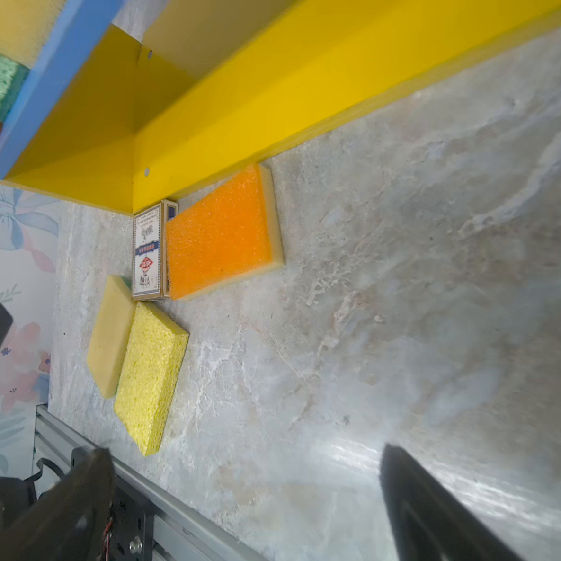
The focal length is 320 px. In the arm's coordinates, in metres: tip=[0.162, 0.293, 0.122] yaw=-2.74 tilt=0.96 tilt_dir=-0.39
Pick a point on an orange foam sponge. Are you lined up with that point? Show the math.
Orange foam sponge: pixel (224, 245)
Going straight down, the gripper lands at: (385, 407)
Offset right in the picture ≈ -0.103 m
Offset up in the picture ≈ 0.099 m
Picture right, in the arm's axes = (cos(yaw), sin(yaw)) = (cos(-2.74), sin(-2.74)) = (-0.920, -0.391)
Picture up, in the arm's axes = (-sin(yaw), cos(yaw)) = (0.391, -0.920)
Move = offset right × picture right + offset up × picture up = -0.103 × (-0.920, -0.391) + 0.099 × (0.391, -0.920) = (0.133, -0.051) m
Target = tip + move = (0.162, 0.293) + (0.133, -0.051) = (0.295, 0.242) m
Length of the move = √(0.133² + (-0.051)²) = 0.142 m
Lined up (within 0.02 m)? 0.142 ≥ 0.02, so no
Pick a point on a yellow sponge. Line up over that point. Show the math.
Yellow sponge: pixel (158, 340)
Going straight down, the gripper lands at: (385, 407)
Offset right in the picture ≈ -0.200 m
Offset up in the picture ≈ 0.034 m
Picture right, in the arm's axes = (cos(yaw), sin(yaw)) = (cos(-2.74), sin(-2.74)) = (-0.920, -0.391)
Picture up, in the arm's axes = (-sin(yaw), cos(yaw)) = (0.391, -0.920)
Move = offset right × picture right + offset up × picture up = -0.200 × (-0.920, -0.391) + 0.034 × (0.391, -0.920) = (0.197, 0.047) m
Target = tip + move = (0.162, 0.293) + (0.197, 0.047) = (0.359, 0.340) m
Length of the move = √(0.197² + 0.047²) = 0.203 m
Lined up before the move (within 0.02 m)? 0.203 ≥ 0.02, so no
